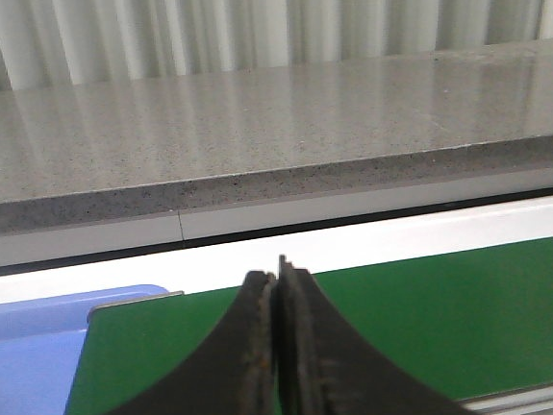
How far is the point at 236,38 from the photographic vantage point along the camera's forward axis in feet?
3.385

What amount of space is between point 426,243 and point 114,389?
389 mm

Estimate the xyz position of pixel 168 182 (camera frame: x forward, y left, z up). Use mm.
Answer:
(558, 128, 30)

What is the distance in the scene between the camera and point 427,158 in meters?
0.602

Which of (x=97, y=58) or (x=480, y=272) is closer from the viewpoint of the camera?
(x=480, y=272)

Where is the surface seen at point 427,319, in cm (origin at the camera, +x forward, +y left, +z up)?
(36.5, -11.5, -8.5)

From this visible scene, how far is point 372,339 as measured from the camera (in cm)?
35.2

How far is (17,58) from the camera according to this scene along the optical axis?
3.278ft

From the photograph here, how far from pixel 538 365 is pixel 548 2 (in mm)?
1186

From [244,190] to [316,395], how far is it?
0.515 meters

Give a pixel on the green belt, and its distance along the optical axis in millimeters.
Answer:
[428,319], 365 millimeters

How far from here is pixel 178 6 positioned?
98.1cm

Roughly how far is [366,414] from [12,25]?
1139 millimetres

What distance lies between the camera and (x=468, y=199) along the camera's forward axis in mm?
662

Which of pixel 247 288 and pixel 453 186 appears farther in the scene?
pixel 453 186

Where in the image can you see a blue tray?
[24, 366]

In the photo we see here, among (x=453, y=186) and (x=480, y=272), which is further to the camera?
(x=453, y=186)

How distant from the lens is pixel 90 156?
2.122ft

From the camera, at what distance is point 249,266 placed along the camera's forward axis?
0.558 metres
